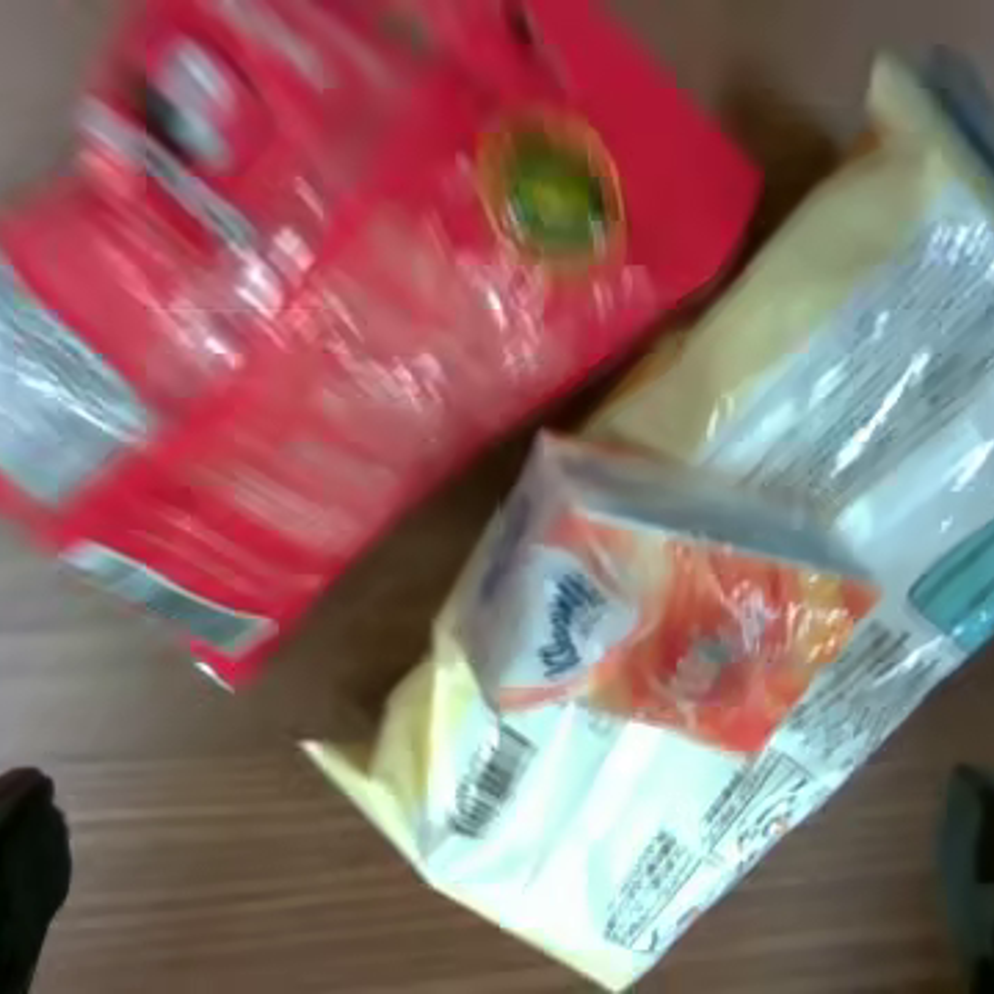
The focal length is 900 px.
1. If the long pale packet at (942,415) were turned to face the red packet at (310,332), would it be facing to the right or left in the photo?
left
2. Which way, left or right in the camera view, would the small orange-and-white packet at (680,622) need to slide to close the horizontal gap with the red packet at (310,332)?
left
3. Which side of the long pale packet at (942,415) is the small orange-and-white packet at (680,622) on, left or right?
left
